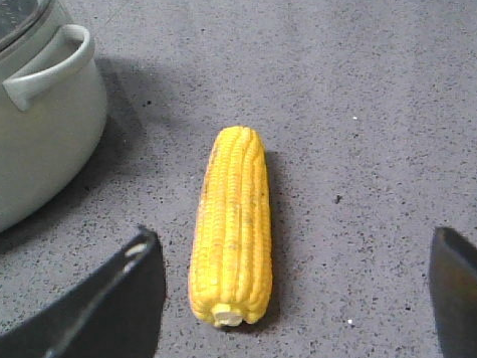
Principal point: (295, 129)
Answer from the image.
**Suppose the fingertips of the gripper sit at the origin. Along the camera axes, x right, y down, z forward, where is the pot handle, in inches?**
-6.5, -3.9, 9.8

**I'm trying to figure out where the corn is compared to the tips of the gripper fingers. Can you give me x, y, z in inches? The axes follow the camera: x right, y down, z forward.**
-1.5, 2.0, 6.5

